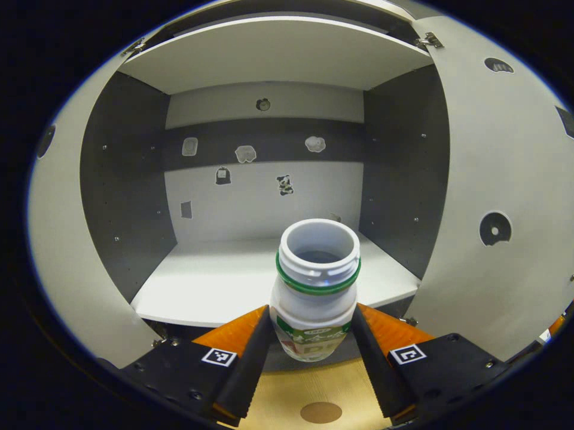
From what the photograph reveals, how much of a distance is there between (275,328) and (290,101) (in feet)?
1.609

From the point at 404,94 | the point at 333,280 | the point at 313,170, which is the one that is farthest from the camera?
the point at 313,170

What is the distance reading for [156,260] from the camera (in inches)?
13.12

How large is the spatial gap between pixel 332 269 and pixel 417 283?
0.959ft

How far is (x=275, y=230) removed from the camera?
1.624 ft

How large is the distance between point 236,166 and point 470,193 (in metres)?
0.451

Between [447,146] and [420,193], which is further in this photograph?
[420,193]

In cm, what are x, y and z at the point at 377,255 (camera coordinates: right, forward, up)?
(19.6, 37.5, -10.2)

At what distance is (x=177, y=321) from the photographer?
0.205 m

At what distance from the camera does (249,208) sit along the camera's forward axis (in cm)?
46.7

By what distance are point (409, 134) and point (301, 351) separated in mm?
398

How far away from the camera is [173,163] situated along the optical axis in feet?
1.317

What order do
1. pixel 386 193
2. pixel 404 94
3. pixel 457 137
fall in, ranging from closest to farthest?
pixel 457 137, pixel 404 94, pixel 386 193

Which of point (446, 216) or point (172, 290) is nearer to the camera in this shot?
point (446, 216)

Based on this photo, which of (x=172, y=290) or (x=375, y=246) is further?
(x=375, y=246)

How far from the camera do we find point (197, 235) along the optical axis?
1.543 ft

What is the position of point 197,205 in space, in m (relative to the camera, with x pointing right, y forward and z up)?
(-0.228, 0.446, 0.027)

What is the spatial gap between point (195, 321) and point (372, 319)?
9.33 inches

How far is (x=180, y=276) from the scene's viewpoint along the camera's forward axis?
0.314 metres

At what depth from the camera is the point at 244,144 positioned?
1.355 ft

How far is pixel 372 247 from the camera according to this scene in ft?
1.358

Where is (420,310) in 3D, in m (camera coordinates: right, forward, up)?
(0.219, 0.226, -0.187)

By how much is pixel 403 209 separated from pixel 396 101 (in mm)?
264
